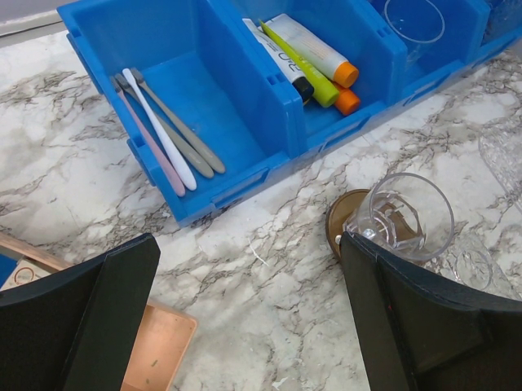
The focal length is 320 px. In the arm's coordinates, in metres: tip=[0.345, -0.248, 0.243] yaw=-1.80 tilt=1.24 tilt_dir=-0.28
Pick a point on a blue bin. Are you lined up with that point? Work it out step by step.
Blue bin: pixel (269, 98)
Where the gripper would land if lowered vertically: (227, 287)
Gap right in the image ≈ 0.032 m
Gap up in the image ≈ 0.178 m
Image right, in the arm's axes = (cos(yaw), sin(yaw)) = (cos(-1.80), sin(-1.80)) = (-0.227, -0.974)
Image up, in the arm's axes = (-sin(yaw), cos(yaw)) = (0.974, -0.227)
Move = gap right * image right + gap up * image up = 0.032 * (-0.227, -0.974) + 0.178 * (0.974, -0.227) = (0.166, -0.072) m
Goal = tip + move = (0.345, -0.248) + (0.166, -0.072) = (0.511, -0.320) m
Length of the move = sqrt(0.166^2 + (-0.072)^2) = 0.181 m
Lined up (within 0.02 m)? 0.181 >= 0.02, so no
